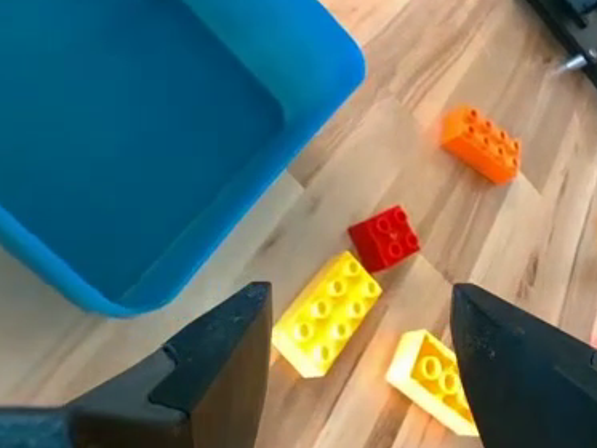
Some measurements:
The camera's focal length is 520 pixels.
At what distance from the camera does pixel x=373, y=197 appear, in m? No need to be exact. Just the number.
0.34
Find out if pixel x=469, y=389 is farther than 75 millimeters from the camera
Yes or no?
yes
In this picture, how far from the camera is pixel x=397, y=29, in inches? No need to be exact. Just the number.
16
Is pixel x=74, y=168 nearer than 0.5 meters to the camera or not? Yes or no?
yes
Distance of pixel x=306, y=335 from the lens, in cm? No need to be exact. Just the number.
26
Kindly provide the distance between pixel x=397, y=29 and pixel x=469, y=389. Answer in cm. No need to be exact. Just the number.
36
